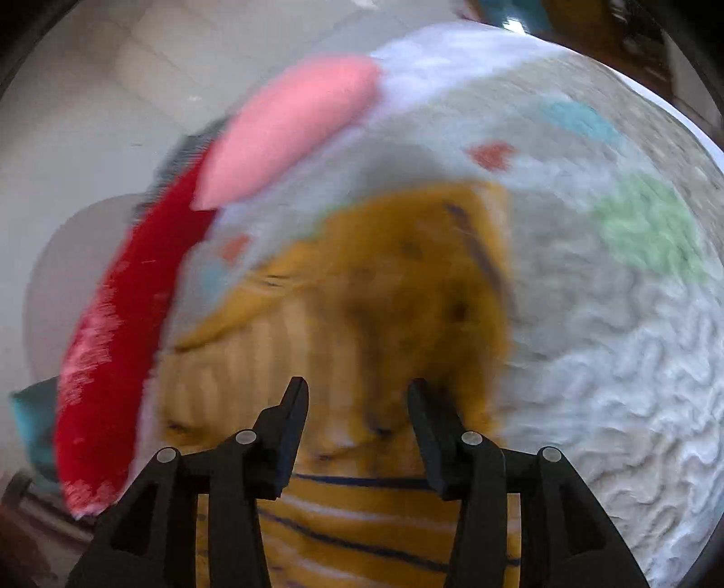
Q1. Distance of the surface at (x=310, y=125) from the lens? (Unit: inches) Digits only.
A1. 13.7

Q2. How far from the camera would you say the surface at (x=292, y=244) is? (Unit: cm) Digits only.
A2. 28.4

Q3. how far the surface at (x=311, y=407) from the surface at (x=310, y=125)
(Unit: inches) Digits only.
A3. 15.2

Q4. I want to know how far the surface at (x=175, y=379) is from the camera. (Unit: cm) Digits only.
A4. 26.9

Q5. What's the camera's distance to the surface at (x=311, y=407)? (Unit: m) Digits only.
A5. 0.178

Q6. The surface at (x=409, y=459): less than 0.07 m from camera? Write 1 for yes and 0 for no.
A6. 0

